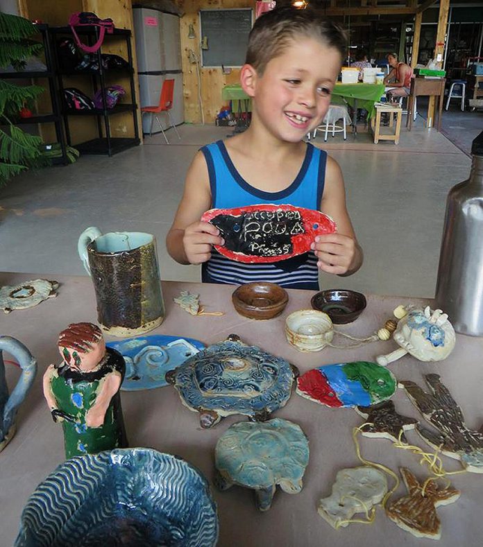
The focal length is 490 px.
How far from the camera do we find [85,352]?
516 mm

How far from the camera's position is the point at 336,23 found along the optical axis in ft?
3.61

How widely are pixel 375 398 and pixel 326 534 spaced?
24 cm

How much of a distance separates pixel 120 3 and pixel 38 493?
673cm

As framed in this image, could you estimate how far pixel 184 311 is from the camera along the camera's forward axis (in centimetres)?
96

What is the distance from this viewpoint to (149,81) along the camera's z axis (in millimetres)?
7047

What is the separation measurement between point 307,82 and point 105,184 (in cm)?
384

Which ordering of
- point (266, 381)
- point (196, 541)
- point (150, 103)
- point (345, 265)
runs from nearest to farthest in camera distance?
point (196, 541) → point (266, 381) → point (345, 265) → point (150, 103)

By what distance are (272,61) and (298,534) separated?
3.09 feet

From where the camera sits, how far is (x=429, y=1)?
8.83 meters

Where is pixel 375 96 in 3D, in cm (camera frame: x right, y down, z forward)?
(174, -231, 640)

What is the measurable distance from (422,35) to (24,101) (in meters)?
15.5

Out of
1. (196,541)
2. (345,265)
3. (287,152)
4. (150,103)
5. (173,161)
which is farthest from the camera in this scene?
(150,103)

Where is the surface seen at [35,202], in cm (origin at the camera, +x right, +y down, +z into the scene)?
(-171, -60, 409)

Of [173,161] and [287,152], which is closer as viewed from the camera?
[287,152]

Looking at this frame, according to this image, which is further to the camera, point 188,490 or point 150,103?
point 150,103

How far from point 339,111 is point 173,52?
118 inches

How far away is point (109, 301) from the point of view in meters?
0.86

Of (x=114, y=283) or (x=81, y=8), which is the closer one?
(x=114, y=283)

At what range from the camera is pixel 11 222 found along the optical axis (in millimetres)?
3574

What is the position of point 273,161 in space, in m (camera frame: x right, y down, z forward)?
(0.08, -0.30, 1.32)

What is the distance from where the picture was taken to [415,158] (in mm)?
5516

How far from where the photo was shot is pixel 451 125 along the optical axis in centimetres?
816
